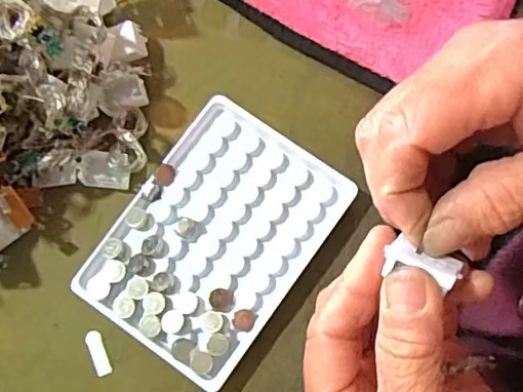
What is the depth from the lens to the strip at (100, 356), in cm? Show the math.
Edges: (90, 331), (106, 376)
Real span across the line of sight ≈ 2.5 cm
Span in the image = √((106 - 90)² + (376 - 331)²) = 48 px
Focal length ≈ 580 px
Distance = focal length × real span / span in the image = 580 × 2.5 / 48 = 30.2 cm
